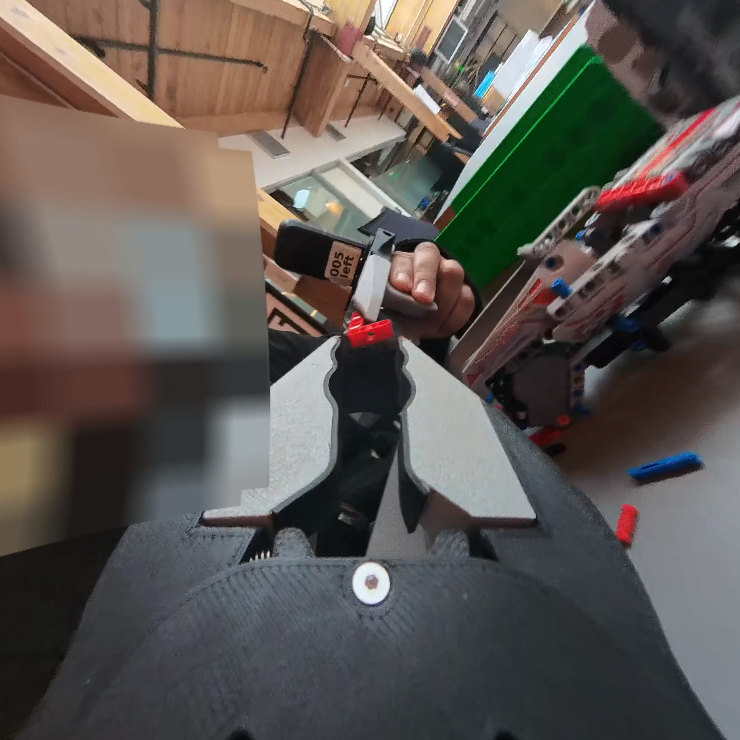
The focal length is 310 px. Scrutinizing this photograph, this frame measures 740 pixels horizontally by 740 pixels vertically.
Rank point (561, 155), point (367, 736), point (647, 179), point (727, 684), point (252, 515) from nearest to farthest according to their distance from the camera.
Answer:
point (367, 736), point (252, 515), point (727, 684), point (647, 179), point (561, 155)

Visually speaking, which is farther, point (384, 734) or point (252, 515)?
point (252, 515)

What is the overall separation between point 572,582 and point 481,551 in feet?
0.051

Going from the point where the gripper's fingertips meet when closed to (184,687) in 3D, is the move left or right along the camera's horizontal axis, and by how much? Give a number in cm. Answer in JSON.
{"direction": "left", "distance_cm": 2.3}

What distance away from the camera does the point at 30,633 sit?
217 mm

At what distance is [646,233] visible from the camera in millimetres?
135

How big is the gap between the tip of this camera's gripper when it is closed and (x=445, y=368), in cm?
24.5

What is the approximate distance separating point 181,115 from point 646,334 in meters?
4.654

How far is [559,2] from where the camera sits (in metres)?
4.408

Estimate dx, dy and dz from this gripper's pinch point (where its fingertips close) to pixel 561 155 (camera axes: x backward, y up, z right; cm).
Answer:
(-17.0, 20.9, 19.9)

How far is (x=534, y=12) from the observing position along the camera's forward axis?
15.219 ft

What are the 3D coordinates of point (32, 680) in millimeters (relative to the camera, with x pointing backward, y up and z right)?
(-207, -207, -225)

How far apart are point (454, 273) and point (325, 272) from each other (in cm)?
12.8

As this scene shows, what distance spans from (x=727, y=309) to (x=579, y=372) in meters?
0.069

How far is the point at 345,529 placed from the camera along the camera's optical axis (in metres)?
0.341

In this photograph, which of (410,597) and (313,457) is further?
(313,457)

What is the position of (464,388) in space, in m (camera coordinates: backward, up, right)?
(-0.102, -0.006, 0.031)

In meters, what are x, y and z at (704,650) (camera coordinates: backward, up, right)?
(-0.096, -0.086, 0.103)

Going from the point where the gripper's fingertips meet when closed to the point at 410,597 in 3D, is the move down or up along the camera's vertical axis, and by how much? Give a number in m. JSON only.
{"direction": "down", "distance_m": 0.049}

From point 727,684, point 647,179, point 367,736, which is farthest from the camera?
point 647,179

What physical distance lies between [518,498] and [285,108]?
19.908 ft

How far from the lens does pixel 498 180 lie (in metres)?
0.356

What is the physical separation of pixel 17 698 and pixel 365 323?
329mm

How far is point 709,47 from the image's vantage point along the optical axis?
0.545 ft

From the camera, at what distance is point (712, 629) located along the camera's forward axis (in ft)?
0.318

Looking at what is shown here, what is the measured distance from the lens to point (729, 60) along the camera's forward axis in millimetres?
167

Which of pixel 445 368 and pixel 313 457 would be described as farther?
pixel 445 368
